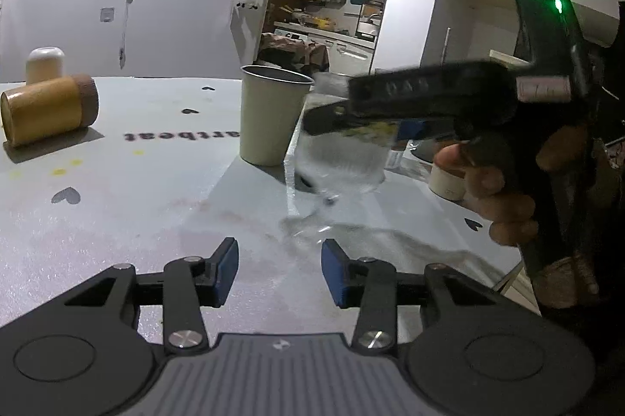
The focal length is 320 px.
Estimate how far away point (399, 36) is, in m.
1.88
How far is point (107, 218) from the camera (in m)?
0.23
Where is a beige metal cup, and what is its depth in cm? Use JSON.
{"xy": [275, 93], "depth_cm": 31.9}
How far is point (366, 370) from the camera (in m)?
0.05
